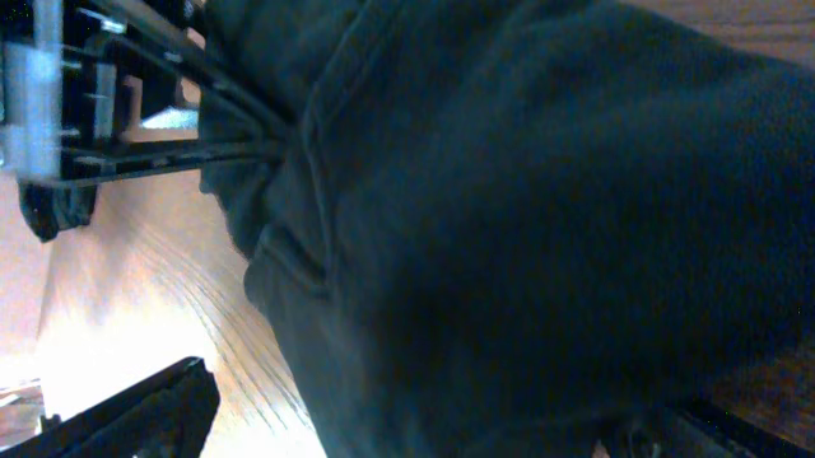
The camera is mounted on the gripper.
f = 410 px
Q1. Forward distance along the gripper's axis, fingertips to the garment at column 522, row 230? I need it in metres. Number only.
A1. 0.026

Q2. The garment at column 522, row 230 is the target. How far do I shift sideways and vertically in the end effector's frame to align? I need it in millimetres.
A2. 31 right and 25 up

